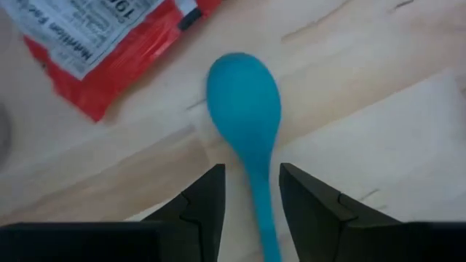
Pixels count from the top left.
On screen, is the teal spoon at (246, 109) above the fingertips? yes
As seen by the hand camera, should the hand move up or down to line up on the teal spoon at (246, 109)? up
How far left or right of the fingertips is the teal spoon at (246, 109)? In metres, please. left by 0.005 meters
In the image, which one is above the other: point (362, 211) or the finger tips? the finger tips
